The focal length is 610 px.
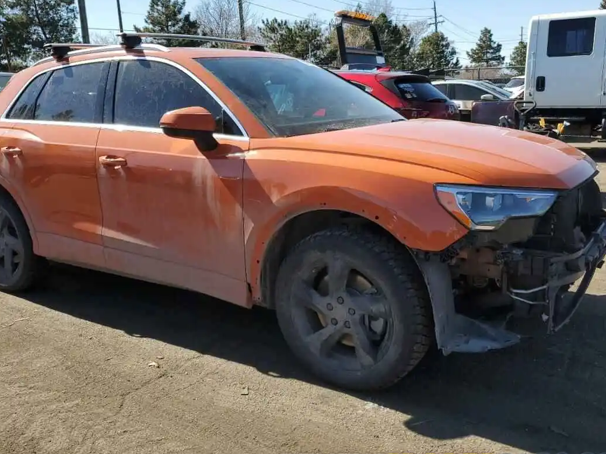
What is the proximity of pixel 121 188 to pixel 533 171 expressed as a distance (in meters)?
2.48

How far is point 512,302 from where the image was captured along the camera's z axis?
9.86ft

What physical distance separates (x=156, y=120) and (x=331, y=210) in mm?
1450

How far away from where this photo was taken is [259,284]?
344 centimetres

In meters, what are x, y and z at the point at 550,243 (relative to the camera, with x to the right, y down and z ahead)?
(1.21, 0.08, 3.02)

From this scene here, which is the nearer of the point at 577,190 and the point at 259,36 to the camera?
the point at 577,190

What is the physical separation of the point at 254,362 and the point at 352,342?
0.75m

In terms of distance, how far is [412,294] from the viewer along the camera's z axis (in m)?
2.95

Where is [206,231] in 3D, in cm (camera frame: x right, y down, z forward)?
(-56, 3, 359)

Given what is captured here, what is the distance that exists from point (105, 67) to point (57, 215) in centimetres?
111

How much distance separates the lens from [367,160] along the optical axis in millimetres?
3049

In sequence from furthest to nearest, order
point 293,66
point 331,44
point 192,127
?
point 331,44, point 293,66, point 192,127

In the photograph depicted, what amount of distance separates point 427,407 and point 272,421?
30.9 inches

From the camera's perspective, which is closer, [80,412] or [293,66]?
[80,412]

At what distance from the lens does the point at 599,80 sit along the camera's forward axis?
38.9 ft

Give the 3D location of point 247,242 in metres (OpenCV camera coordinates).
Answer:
(-0.31, 0.08, 3.41)

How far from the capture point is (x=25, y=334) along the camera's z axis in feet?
13.8

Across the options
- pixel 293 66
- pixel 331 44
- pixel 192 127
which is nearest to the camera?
pixel 192 127

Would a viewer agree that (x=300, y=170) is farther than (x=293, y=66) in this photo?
No

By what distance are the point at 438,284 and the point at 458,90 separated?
47.7ft

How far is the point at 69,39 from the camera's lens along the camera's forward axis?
147ft

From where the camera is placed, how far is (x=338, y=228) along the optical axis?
3.17 metres

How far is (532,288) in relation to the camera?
2893 millimetres
